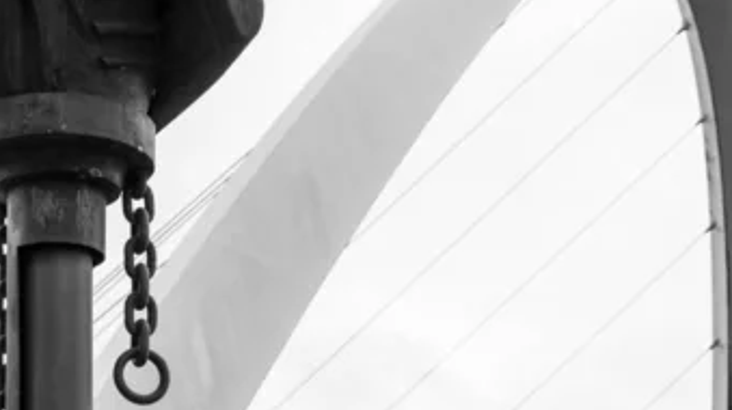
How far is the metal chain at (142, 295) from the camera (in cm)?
283.8
